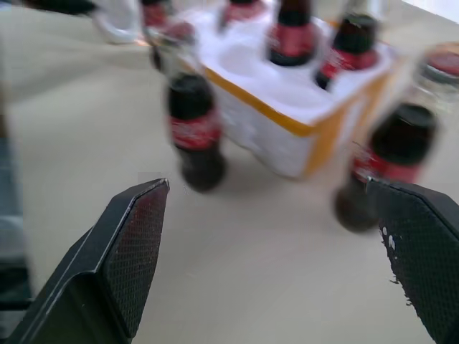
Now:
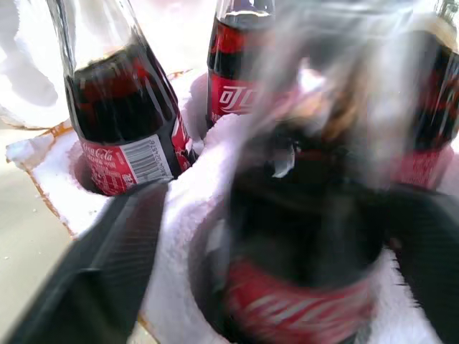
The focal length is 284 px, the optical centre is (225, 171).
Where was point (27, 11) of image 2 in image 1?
out of view
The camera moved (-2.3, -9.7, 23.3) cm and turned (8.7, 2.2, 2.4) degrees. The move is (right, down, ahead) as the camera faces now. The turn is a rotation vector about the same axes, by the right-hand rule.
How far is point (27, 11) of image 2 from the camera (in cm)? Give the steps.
In image 1: out of view, so can't triangulate
Estimated depth ≈ 25.1 cm
